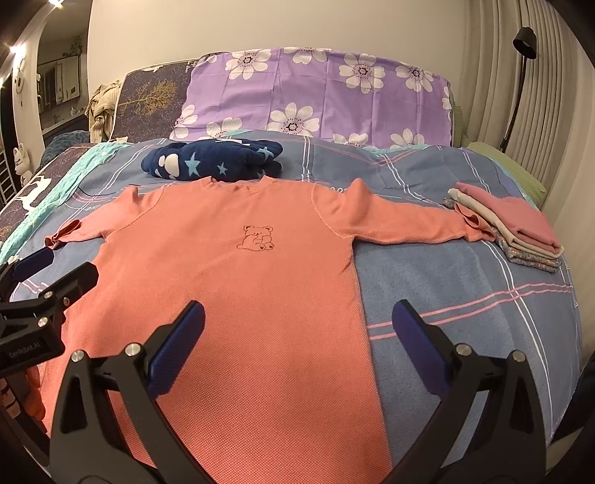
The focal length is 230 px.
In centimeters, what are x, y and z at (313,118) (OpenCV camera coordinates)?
(7.2, -54.0, 96.5)

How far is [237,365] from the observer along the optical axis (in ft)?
0.569

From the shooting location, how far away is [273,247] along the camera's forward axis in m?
0.299

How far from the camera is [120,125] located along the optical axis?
0.924 m

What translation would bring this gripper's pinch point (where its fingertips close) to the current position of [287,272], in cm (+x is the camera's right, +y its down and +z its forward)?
(-1.3, 0.5, 13.5)

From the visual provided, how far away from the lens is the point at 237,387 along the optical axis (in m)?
0.157

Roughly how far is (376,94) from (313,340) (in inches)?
45.38

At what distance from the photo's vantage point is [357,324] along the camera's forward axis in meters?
0.211

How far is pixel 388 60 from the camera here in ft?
2.918

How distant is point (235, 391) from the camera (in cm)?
15.4

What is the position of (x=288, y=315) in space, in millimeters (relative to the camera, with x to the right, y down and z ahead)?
(-9, 78, 219)

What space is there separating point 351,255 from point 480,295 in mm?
193

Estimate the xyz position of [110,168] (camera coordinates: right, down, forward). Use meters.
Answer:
(-0.623, -0.225, 0.549)

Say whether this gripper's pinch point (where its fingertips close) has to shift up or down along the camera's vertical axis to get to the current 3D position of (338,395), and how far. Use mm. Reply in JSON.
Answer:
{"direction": "down", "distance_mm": 97}

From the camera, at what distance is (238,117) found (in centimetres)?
95.1

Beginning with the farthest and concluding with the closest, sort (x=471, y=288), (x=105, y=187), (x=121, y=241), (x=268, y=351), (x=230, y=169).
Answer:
(x=105, y=187) → (x=230, y=169) → (x=121, y=241) → (x=471, y=288) → (x=268, y=351)

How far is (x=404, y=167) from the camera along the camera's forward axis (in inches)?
27.33

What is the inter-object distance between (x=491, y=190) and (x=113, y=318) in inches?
38.07

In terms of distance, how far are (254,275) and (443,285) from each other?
236 mm

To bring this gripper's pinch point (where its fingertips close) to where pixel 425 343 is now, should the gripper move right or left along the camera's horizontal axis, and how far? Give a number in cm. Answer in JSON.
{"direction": "right", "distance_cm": 5.0}

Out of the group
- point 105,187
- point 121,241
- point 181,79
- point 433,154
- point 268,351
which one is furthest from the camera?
point 181,79

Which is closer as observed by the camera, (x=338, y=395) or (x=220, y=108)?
(x=338, y=395)

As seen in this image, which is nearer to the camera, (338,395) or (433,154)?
(338,395)

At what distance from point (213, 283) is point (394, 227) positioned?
0.266 metres

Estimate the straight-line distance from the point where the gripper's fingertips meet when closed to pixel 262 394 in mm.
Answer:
101

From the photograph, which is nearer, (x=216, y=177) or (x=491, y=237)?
(x=491, y=237)

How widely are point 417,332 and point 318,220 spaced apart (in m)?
0.272
